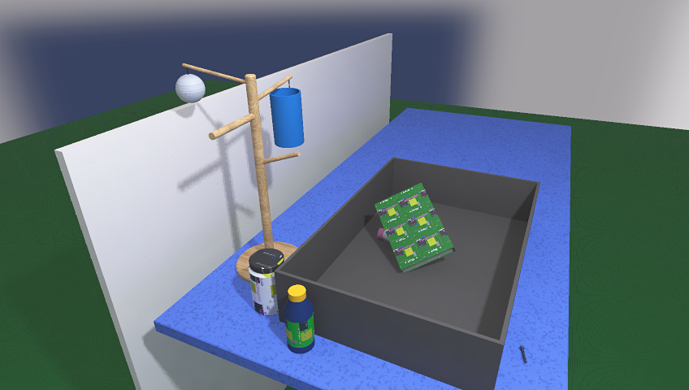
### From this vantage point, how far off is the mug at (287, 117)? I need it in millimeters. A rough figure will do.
The mug at (287, 117) sits about 912 millimetres away.

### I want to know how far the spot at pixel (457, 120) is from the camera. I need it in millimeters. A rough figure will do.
That's 1945 millimetres.

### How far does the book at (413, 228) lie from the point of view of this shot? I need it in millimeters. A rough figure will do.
The book at (413, 228) sits about 975 millimetres away.

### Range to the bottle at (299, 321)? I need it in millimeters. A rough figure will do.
732 millimetres or so.

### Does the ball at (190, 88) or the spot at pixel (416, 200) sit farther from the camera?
The spot at pixel (416, 200) sits farther back.

